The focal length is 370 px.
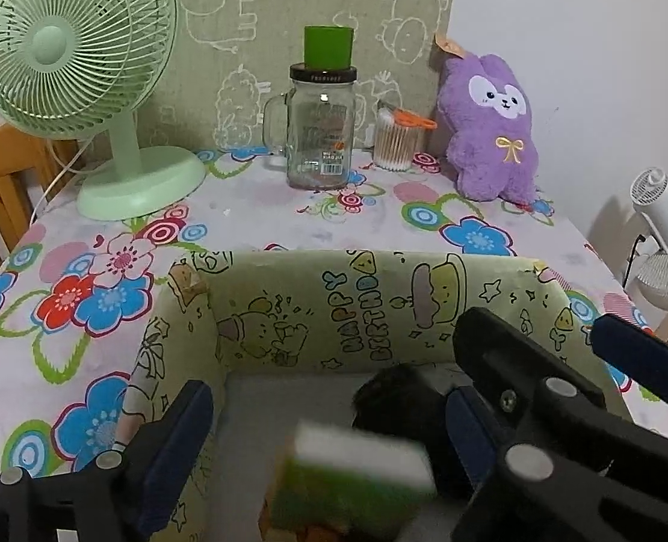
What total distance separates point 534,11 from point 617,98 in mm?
254

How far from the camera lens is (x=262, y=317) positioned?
0.184 metres

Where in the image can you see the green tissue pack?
(348, 500)

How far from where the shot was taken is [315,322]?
7.42 inches

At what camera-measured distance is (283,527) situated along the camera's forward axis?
11.4cm

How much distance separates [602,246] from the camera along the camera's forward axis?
722 millimetres

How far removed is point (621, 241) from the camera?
720mm

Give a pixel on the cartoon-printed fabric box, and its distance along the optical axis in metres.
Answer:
[384, 289], 0.183 metres

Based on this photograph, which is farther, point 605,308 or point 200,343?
point 605,308

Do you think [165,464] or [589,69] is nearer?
[165,464]

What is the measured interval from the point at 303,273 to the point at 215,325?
2.22 inches

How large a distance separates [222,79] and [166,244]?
0.270 metres

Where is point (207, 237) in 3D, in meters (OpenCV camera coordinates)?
(-0.122, -0.033, 0.344)

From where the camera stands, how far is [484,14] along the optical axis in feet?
1.344

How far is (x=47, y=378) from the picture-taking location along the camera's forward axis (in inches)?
8.06

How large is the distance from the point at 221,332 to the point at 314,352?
0.053 metres

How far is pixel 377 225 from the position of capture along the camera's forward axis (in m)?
0.376

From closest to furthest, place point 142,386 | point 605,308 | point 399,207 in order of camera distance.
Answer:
1. point 142,386
2. point 605,308
3. point 399,207

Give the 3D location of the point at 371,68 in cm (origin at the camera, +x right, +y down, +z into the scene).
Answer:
(5.3, -28.5, 46.4)
